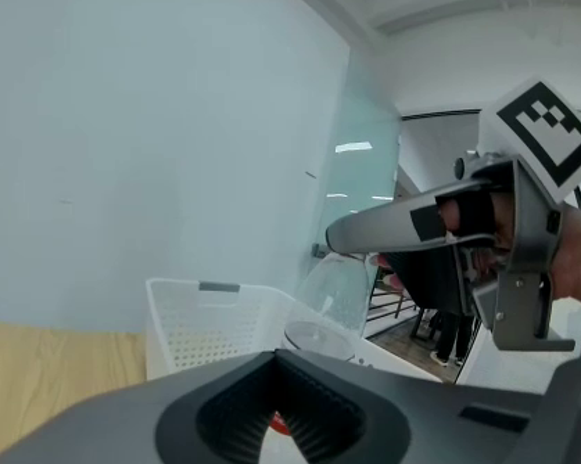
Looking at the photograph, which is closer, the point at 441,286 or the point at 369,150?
the point at 441,286

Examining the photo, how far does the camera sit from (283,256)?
1.124 meters

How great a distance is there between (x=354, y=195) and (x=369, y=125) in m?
0.558

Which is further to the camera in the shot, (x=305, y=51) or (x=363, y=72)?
(x=363, y=72)

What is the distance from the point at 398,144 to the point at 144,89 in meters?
1.863

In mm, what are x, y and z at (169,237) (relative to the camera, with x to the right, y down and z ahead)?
(-467, 17, 739)

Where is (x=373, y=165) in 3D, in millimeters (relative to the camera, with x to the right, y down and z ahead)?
(623, -500, 1503)

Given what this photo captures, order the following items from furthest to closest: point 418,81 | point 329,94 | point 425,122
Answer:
1. point 425,122
2. point 418,81
3. point 329,94

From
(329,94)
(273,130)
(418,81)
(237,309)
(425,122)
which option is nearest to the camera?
(237,309)

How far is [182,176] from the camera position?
2.432 feet

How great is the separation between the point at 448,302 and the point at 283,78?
1.193 metres

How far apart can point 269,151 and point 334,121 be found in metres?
0.535

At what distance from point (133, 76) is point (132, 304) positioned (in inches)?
34.08

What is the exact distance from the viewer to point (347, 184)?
1.349m

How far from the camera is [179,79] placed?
0.660m

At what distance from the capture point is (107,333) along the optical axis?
370 mm

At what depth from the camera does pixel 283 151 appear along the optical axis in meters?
1.034

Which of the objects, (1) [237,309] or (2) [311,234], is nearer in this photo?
(1) [237,309]

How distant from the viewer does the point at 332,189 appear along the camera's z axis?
4.170 feet

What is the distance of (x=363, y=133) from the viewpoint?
1.398 m

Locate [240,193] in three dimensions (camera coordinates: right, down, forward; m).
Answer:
(-0.222, -0.176, 0.916)

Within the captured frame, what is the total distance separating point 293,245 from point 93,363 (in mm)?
993

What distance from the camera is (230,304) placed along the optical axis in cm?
38.2
